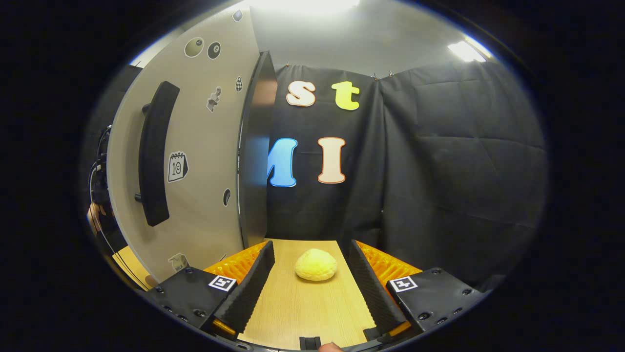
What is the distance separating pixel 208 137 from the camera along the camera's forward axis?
8.62 inches

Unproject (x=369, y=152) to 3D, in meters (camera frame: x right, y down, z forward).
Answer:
(0.322, -0.179, 0.848)

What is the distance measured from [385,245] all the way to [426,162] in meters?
0.584

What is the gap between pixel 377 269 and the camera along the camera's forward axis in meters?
0.088

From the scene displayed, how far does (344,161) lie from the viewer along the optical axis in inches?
34.37

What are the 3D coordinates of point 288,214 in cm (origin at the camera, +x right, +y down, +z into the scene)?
(-14.3, 22.3, 85.9)

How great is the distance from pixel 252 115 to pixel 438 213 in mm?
907

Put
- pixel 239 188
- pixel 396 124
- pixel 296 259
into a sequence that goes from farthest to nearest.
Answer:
pixel 396 124 > pixel 296 259 > pixel 239 188

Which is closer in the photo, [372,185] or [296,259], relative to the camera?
[296,259]

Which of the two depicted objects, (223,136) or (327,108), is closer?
(223,136)

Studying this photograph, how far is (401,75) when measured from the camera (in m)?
0.710

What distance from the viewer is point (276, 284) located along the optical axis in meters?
0.424

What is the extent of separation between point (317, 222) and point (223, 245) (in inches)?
25.96

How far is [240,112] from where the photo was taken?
328 mm

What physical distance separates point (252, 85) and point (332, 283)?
76.4 cm

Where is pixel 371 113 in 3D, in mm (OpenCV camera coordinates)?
(365, -473, 857)

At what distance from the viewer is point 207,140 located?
0.712 ft

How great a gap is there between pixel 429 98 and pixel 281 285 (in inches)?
49.07

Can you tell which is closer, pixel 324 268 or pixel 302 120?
pixel 324 268

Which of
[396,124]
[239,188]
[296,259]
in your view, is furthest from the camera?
[396,124]

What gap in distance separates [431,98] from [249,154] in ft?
3.210

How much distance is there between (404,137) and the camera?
2.445 ft

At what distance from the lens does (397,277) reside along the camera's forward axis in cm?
7.1
